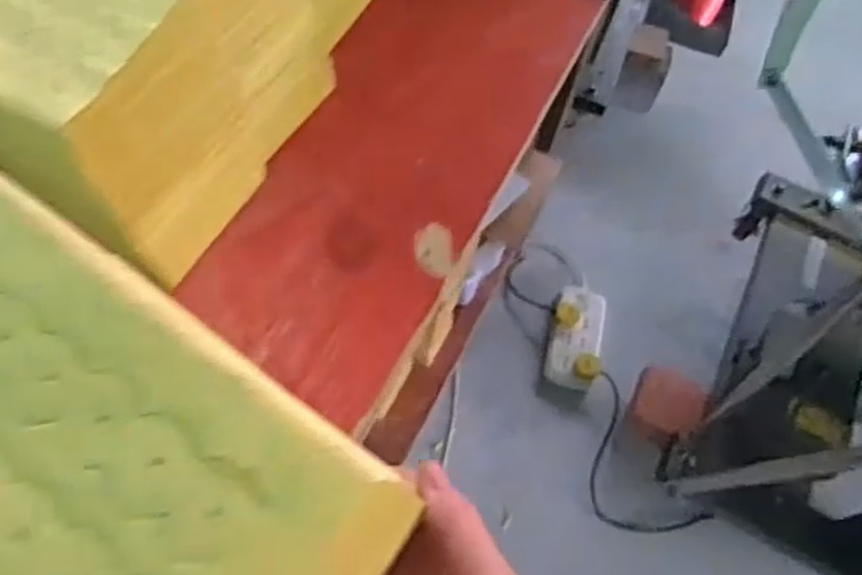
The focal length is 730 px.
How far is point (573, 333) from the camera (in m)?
1.434
